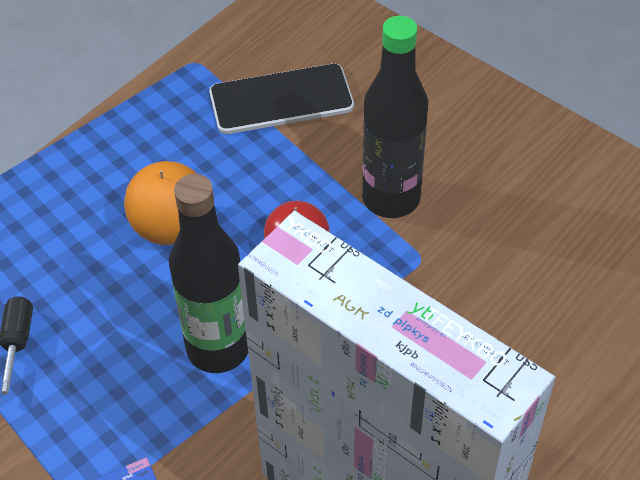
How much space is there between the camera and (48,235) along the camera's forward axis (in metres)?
1.201

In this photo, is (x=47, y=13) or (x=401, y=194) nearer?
(x=401, y=194)

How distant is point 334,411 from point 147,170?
40.6cm

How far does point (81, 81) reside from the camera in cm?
258.0

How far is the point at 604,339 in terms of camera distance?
1.118 m

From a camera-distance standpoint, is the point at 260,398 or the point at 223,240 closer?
the point at 260,398

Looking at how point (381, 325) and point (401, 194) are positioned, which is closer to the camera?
point (381, 325)

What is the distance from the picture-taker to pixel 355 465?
2.895 ft

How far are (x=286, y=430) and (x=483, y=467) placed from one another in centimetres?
22.5

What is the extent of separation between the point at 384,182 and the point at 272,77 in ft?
0.748

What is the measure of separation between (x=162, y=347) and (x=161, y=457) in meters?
0.114

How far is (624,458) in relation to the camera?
1044 millimetres

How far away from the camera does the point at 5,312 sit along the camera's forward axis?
3.684 ft

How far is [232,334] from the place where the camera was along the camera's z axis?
1061 millimetres

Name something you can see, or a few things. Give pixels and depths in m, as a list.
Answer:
- bottle (206, 281): 0.989 m

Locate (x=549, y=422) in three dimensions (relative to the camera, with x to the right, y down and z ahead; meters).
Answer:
(0.205, 0.163, 1.066)

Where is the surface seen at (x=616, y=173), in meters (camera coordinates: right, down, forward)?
(0.307, -0.069, 1.239)

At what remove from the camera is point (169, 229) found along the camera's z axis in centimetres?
114.4
